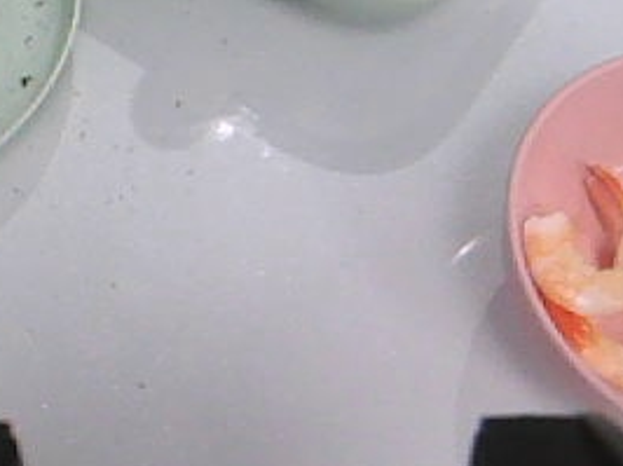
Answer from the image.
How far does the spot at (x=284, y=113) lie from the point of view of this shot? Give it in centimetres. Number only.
41.9
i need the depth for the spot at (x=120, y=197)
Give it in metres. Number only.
0.397
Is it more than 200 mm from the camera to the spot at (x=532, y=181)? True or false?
True
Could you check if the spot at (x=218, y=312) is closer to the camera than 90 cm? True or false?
True
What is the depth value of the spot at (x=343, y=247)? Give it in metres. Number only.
0.401
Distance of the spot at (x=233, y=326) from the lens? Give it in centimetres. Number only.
38.4
